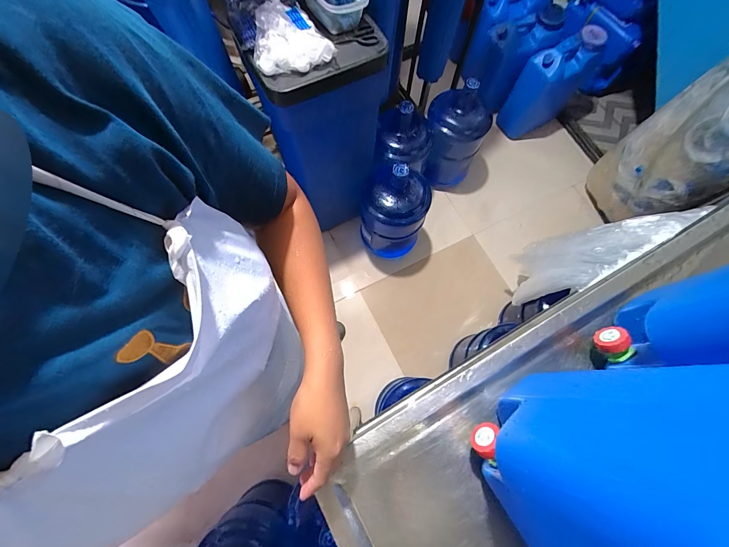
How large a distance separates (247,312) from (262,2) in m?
0.843

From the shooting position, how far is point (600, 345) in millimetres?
445

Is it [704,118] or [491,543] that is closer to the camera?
[491,543]

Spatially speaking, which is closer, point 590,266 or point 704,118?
point 590,266

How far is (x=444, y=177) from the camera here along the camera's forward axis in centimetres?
150.1

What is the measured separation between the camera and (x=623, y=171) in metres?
1.411

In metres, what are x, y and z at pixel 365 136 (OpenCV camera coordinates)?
(0.002, -0.441, 1.018)

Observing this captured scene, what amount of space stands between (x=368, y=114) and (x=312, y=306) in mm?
750

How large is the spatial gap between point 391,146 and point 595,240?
0.771 metres

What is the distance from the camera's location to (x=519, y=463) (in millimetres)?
407

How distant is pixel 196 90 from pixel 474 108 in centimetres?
126.5

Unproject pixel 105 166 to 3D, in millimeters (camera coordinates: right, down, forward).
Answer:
(-131, -54, 160)

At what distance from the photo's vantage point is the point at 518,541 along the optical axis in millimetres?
401

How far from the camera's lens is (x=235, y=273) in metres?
0.254

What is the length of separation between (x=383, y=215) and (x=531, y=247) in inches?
22.78

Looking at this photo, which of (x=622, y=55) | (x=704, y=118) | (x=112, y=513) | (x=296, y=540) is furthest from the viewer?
(x=622, y=55)

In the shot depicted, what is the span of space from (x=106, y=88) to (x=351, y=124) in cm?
90.5

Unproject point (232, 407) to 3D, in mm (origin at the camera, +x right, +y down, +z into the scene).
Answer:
(-122, 123, 291)

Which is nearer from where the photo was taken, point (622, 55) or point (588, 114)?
point (622, 55)

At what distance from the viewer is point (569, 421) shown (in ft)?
1.364

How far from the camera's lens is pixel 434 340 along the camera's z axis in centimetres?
151.8

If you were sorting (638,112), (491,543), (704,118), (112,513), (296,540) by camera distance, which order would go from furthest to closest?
(638,112)
(704,118)
(296,540)
(491,543)
(112,513)

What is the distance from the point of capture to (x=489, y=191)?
1685 millimetres
